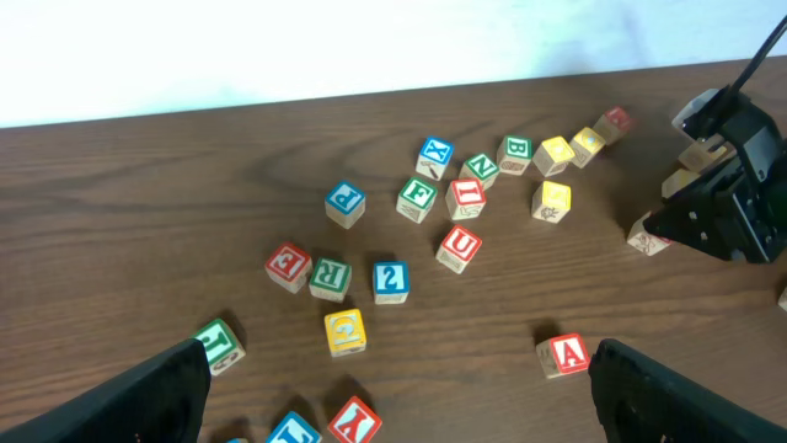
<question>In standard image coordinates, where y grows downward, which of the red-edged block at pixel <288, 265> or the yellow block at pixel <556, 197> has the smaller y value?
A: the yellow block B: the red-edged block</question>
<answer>A: the yellow block</answer>
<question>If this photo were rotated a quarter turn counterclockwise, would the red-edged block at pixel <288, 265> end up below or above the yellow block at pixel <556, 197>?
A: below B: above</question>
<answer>A: below</answer>
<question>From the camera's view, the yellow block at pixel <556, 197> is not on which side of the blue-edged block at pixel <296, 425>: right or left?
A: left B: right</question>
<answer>A: left</answer>
